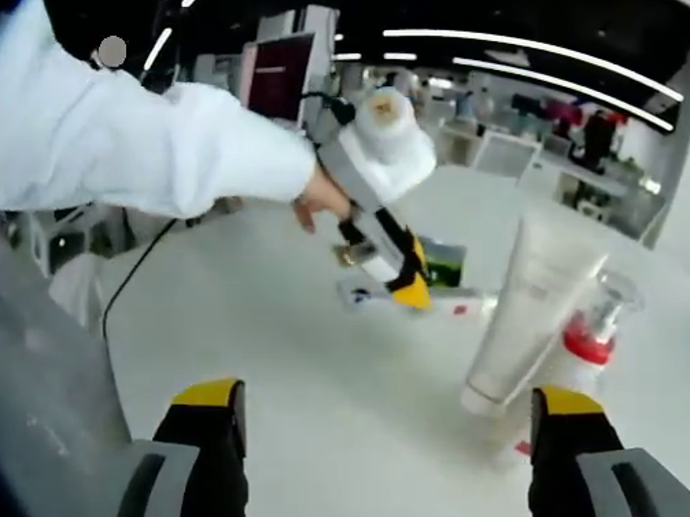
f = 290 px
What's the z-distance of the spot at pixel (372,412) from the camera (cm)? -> 22.8 centimeters.
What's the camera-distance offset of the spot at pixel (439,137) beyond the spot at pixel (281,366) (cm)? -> 211.7 centimeters.
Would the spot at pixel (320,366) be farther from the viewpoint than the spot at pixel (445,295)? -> Nope.
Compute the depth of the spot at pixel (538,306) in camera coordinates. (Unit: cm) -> 15.2 centimeters.
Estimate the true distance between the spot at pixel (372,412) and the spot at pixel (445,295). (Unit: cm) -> 16.4 centimeters.
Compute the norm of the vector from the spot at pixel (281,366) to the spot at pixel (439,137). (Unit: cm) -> 259.5 centimeters.
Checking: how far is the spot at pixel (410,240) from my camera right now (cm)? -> 30.1 centimeters.
